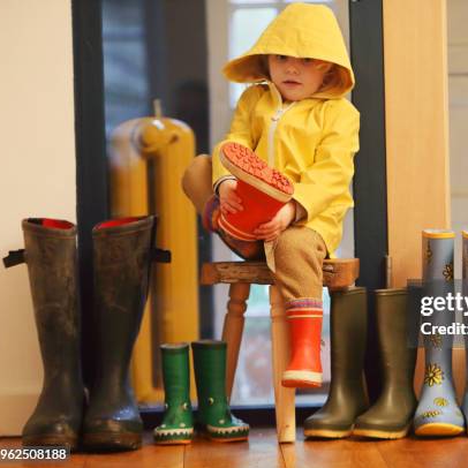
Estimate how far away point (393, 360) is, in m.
4.324
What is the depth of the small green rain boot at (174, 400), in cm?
426.5
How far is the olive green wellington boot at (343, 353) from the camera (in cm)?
433.3
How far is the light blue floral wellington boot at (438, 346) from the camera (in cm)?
431.8
